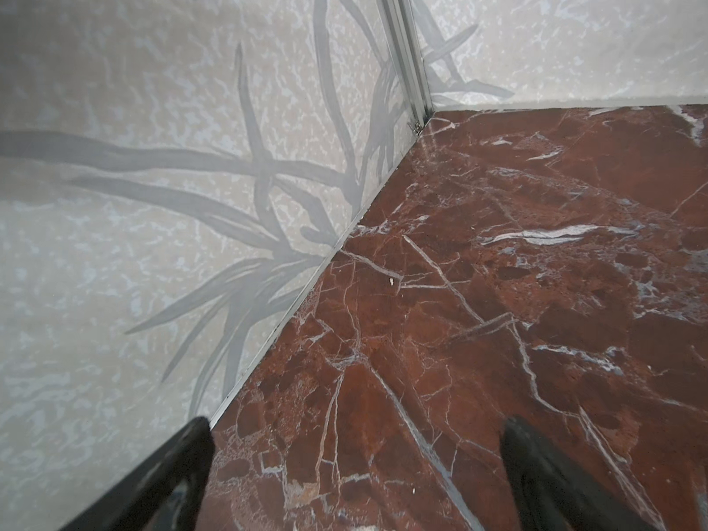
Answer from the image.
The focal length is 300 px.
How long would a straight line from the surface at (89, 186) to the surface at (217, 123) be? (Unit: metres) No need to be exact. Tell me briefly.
Best guess: 0.13 meters.
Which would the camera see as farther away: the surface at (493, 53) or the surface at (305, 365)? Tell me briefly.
Farther: the surface at (493, 53)
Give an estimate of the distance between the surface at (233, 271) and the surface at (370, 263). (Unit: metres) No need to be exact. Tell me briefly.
Looks like 0.17 meters.
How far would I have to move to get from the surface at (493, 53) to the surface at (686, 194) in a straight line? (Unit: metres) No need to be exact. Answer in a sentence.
My estimate is 0.28 meters.
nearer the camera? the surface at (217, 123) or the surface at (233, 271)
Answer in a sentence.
It's the surface at (217, 123).
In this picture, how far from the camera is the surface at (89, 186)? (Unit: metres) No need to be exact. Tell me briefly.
About 0.26 meters from the camera.
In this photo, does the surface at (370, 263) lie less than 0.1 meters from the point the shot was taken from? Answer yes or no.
No.
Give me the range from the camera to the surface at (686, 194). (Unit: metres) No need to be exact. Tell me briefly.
Somewhere near 0.26 meters.
